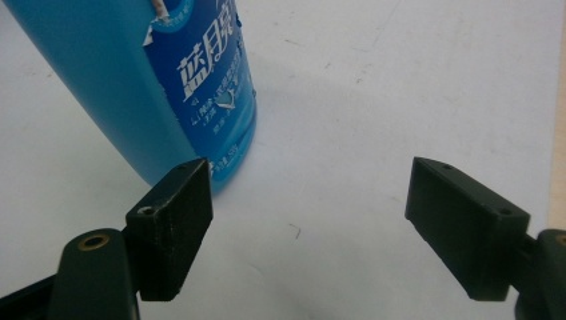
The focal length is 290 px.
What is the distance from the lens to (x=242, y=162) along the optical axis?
6.64 inches

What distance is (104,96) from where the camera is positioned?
93mm

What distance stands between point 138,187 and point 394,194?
0.14 m

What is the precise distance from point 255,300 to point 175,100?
0.09 metres

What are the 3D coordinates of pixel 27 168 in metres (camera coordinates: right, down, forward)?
(-0.157, 0.006, 0.177)

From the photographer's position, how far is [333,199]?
0.15m

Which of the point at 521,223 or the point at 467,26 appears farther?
the point at 467,26

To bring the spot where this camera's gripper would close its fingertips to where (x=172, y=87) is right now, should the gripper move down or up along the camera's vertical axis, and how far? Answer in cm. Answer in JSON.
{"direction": "up", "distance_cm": 3.1}

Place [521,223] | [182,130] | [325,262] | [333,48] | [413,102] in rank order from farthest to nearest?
1. [333,48]
2. [413,102]
3. [325,262]
4. [182,130]
5. [521,223]

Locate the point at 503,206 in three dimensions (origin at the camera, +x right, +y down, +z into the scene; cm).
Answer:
(5.3, 1.1, 6.9)

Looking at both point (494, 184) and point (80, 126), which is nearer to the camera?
point (494, 184)

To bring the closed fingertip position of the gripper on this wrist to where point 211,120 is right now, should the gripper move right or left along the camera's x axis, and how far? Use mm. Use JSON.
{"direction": "left", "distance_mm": 39}

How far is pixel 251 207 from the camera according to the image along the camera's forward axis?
15.2 centimetres

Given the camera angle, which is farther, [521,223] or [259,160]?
[259,160]

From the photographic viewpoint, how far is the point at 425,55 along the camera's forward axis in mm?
213

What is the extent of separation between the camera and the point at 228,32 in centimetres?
12.3

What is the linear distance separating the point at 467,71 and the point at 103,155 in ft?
0.81

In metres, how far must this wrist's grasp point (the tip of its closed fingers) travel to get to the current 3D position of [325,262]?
0.05

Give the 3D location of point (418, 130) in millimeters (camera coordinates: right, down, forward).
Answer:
(82, -18, 174)

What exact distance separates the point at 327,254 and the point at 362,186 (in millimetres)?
42

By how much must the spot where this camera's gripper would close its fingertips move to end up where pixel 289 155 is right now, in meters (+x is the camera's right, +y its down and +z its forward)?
(-0.005, -0.009, 0.057)

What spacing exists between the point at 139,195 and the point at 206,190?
0.09 m

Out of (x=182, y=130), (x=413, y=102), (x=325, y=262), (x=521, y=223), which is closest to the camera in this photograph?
(x=521, y=223)

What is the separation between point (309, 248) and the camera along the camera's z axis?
0.14m

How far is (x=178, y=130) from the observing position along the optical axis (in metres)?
0.11

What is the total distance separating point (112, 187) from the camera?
0.17 meters

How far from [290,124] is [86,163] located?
0.13 m
